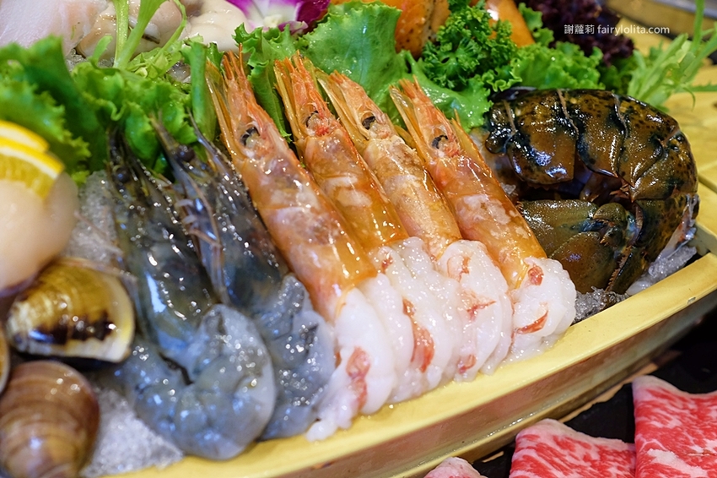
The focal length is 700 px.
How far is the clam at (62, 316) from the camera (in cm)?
26.4
